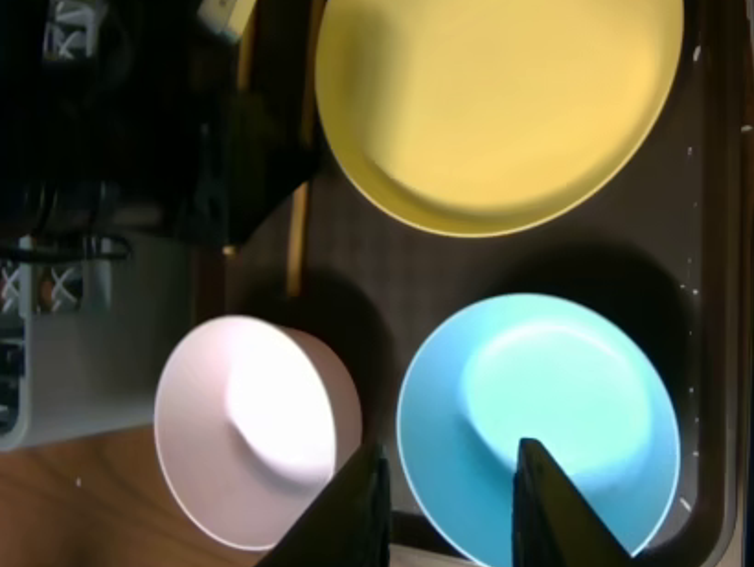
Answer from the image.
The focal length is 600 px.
Right or left: which way to slide the gripper toward the yellow plate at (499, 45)?
Answer:
Right
Looking down the gripper's axis, how far ahead of the tips is the yellow plate?
Answer:
About 0.250m
As viewed from the wrist camera, by how much is the yellow plate above or below the gripper's line?
Answer:
Up 0.050m
